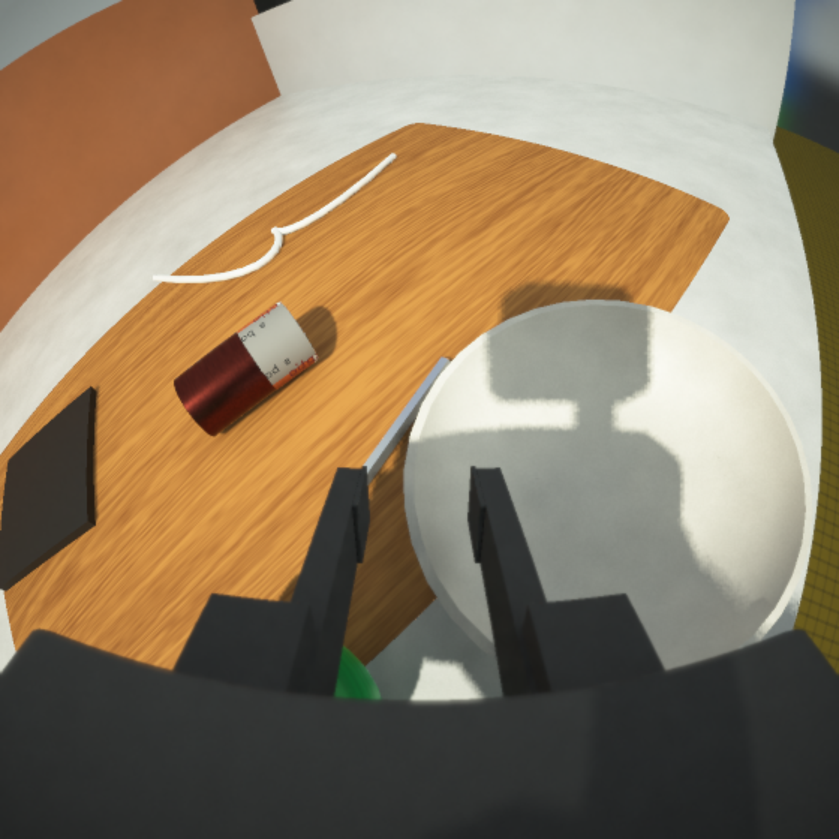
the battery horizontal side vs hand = left
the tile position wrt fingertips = left by 227mm, down by 47mm, forward by 56mm
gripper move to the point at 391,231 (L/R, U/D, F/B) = left by 17mm, up by 82mm, forward by 170mm
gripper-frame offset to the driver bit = left by 6mm, up by 2mm, forward by 50mm
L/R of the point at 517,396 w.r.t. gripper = right
